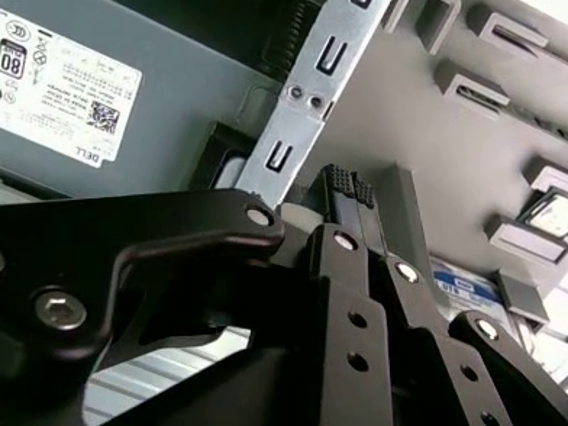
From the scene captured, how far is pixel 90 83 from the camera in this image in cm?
20.2

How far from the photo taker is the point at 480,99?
32.6 centimetres

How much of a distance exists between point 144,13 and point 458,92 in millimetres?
196

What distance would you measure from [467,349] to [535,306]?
1.061 feet

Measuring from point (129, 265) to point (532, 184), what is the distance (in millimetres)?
327

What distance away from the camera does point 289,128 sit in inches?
7.42

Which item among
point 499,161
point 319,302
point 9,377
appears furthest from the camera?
point 499,161

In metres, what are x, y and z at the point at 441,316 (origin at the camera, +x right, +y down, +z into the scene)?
(0.033, 0.021, 0.116)

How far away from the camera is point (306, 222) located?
13.9 centimetres

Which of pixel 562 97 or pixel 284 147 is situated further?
pixel 562 97

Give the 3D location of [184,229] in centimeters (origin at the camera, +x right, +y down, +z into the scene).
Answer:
(-1.7, 0.3, 10.0)

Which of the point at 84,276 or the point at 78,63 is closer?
the point at 84,276

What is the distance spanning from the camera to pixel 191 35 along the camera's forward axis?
19.5 cm

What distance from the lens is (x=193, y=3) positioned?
0.729 ft

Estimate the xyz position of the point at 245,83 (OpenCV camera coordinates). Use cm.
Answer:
(-1.3, -4.4, 19.7)

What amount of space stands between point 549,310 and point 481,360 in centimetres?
37.6

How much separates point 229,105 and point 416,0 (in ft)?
0.541

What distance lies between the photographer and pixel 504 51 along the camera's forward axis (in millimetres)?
331

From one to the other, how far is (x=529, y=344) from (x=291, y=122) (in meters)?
0.260

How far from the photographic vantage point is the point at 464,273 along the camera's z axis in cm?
39.8

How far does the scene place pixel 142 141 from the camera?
21.1 centimetres

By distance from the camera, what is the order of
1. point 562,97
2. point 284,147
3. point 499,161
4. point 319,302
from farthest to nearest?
point 499,161 → point 562,97 → point 284,147 → point 319,302

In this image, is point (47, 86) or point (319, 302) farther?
point (47, 86)
